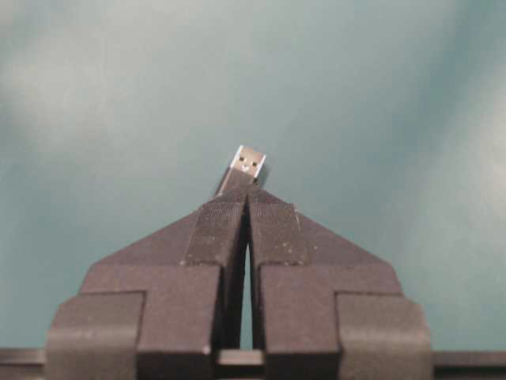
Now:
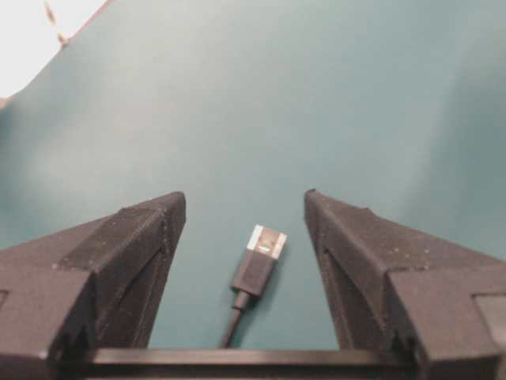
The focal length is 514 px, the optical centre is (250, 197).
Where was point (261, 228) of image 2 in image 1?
moved
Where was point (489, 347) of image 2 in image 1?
on the gripper
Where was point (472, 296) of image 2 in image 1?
on the gripper
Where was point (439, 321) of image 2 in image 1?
on the gripper
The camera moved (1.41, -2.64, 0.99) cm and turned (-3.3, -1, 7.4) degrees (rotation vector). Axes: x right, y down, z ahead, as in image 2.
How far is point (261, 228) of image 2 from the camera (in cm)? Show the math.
Same point in image 1: it moved, so can't triangulate
Depth: about 22.2 cm
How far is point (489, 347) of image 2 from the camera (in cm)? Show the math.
Same point in image 1: it moves with the camera, so can't triangulate
Depth: about 6.5 cm
